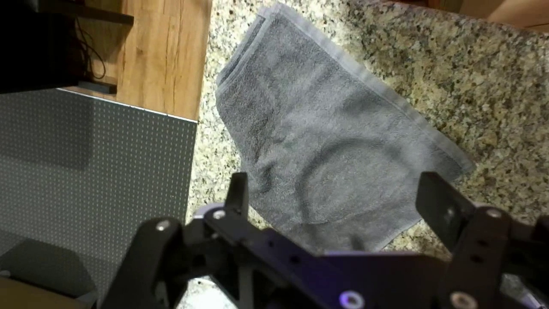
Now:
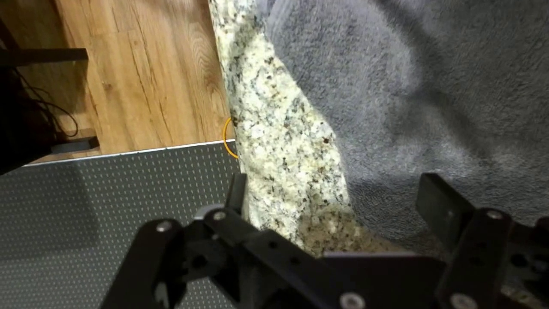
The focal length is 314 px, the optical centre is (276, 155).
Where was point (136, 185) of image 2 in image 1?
[133, 135]
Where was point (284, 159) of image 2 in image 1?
[216, 149]
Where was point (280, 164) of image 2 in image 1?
[213, 151]
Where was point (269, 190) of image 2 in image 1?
[204, 162]
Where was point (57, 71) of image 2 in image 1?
[105, 25]
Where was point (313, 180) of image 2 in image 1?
[227, 165]
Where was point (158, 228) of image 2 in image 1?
on the gripper
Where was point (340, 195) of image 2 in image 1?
hidden
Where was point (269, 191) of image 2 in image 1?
[204, 163]
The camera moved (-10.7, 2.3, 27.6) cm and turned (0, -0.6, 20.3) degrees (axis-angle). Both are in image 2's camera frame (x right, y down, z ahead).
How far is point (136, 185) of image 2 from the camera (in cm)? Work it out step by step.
Match in image 1: (133, 135)
Lens distortion: small
Corrected for the turn = (133, 135) rotated by (0, 0.6, -20.3) degrees = (139, 185)
Disparity in x = 139 − 136 = 3 px, too small to triangulate
Depth ≈ 129.7 cm
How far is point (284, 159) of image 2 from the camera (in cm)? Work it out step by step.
Match in image 1: (216, 149)
Lens distortion: small
Corrected for the turn = (216, 149) rotated by (0, 0.6, -20.3) degrees = (221, 170)
Disparity in x = 221 − 284 = -63 px
Pixels from centre = 221 − 276 = -55 px
Depth = (focal length × move right − pixels from centre × move ahead) / disparity = (314 × (-10.7) − (-55) × 27.6) / (-63) = (-3359.8 − (-1518)) / (-63) = -1841.8 / (-63) = 29.2 cm
